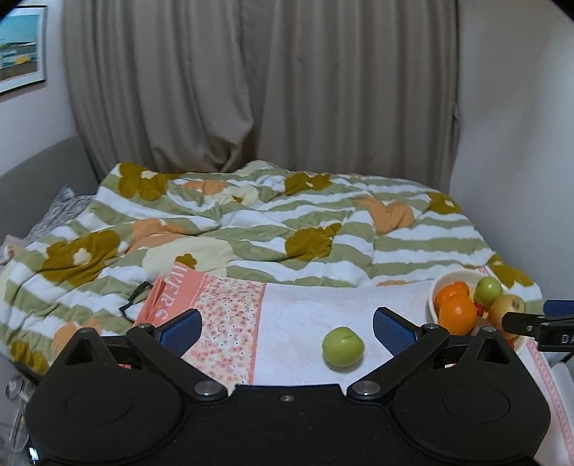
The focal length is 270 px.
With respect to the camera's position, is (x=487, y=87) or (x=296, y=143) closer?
(x=487, y=87)

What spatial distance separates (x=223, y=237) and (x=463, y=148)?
48.82 inches

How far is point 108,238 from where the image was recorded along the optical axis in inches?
31.83

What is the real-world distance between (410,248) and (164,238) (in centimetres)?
82.1

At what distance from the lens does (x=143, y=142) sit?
1279mm

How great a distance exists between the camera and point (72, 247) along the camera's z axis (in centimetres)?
72.9

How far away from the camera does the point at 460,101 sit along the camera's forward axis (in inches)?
42.12

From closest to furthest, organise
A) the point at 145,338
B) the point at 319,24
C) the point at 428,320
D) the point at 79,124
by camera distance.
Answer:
the point at 145,338 < the point at 428,320 < the point at 319,24 < the point at 79,124

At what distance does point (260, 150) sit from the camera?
4.579 feet

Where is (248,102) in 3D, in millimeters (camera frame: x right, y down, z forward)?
(-182, -623, 1163)

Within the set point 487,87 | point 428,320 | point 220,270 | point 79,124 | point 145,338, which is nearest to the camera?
point 145,338

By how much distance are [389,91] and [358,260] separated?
995 millimetres

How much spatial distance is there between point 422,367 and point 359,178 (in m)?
1.302

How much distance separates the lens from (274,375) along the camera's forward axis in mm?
305

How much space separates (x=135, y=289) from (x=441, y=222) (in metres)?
1.106

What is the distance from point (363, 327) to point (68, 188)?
149.8 cm

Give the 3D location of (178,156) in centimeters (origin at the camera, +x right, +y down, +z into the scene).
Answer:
(-57.0, -41.2, 130.2)

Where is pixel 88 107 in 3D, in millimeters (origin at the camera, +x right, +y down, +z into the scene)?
(-1134, -748, 1105)

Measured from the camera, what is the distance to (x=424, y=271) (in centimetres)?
68.5

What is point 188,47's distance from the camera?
1.006 m

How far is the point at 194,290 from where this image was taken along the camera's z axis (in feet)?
1.444

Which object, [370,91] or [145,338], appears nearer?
[145,338]

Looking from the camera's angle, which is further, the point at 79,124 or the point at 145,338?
the point at 79,124
